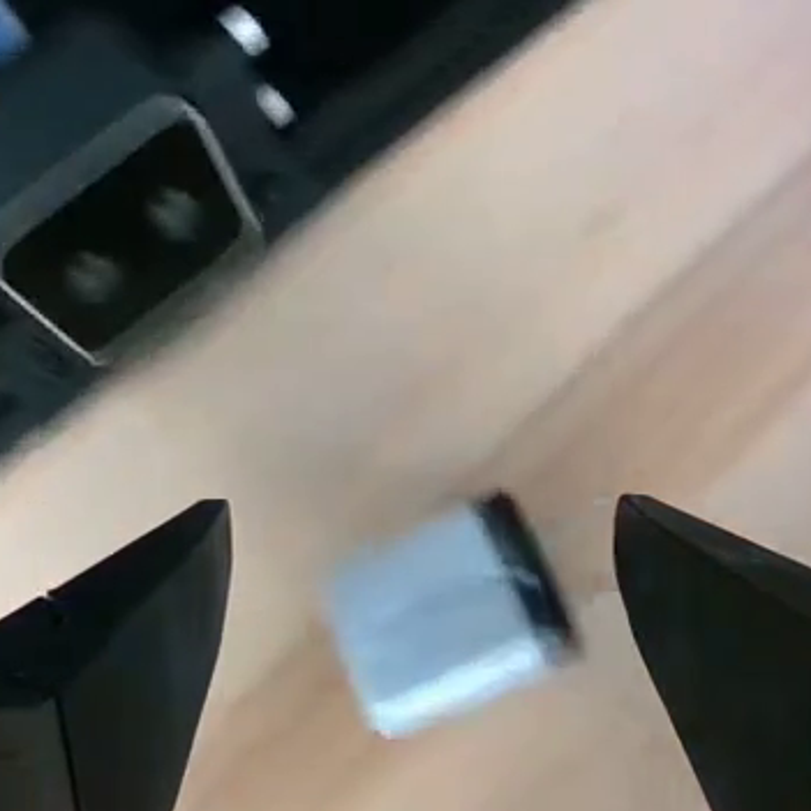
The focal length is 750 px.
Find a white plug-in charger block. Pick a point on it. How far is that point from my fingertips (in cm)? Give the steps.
Where the fingertips would meet: pixel (440, 536), depth ~ 10.9 cm
White plug-in charger block: pixel (447, 613), depth ~ 11.5 cm
Forward = object depth - fingertip depth = 11.5 - 10.9 = 0.6 cm
Right of the fingertips ~ 0.2 cm
Down from the fingertips ~ 1.3 cm
Total distance = sqrt(forward**2 + right**2 + down**2) = sqrt(0.6**2 + 0.2**2 + 1.3**2) = 1.4 cm
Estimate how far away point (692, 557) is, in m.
0.09
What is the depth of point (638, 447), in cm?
14.7
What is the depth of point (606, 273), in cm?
15.8
